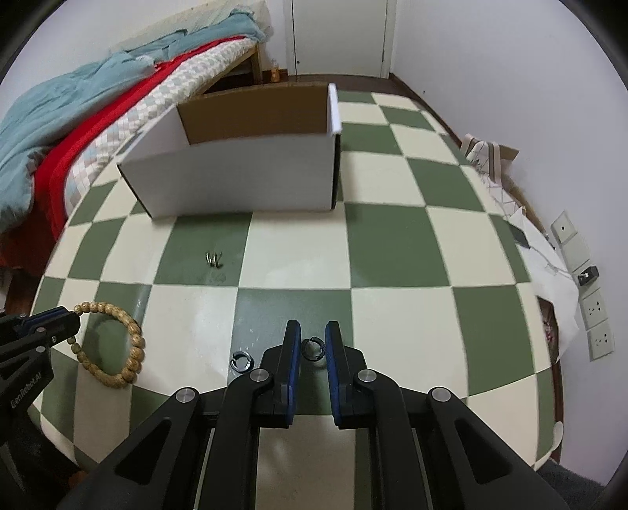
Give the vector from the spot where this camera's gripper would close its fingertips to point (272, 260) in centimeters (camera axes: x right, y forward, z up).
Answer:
(-2.8, 3.2, 4.1)

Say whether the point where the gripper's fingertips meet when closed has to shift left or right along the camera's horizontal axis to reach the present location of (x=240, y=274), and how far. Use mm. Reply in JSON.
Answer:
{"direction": "left", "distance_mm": 49}

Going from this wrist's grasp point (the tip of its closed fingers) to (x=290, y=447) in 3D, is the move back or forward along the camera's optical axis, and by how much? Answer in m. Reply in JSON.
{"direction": "back", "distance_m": 0.027}

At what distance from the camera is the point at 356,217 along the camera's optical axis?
18.0 centimetres

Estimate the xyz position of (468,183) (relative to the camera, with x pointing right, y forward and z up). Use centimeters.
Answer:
(16.7, 20.8, 8.9)

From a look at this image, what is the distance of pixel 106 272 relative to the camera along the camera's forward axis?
6.25 inches

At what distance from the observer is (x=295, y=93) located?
7.53 inches

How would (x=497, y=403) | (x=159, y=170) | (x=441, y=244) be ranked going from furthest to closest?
(x=441, y=244) → (x=159, y=170) → (x=497, y=403)

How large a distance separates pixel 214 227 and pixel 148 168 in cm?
7.2

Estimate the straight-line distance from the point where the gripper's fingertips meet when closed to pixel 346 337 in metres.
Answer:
0.020

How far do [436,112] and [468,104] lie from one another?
349 millimetres

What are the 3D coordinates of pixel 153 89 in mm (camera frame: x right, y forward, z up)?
(-456, 437, 509)

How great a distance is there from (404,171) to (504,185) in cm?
67.2

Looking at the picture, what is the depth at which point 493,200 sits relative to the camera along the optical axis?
19.7cm

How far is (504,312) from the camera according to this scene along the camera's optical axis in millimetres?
136

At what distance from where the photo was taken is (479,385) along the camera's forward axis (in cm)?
11.3

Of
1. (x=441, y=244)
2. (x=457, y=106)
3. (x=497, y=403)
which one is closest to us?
(x=497, y=403)

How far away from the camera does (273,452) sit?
0.101 m

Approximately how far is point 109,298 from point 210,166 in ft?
0.449

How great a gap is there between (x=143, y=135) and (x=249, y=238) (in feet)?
0.465

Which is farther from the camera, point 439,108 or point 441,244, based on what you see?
point 439,108

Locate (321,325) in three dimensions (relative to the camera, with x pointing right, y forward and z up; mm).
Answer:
(5, 139, -34)

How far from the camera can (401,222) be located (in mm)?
178

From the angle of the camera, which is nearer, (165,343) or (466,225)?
(165,343)

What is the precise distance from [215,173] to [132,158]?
85 millimetres

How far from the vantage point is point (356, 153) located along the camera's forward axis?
0.226m
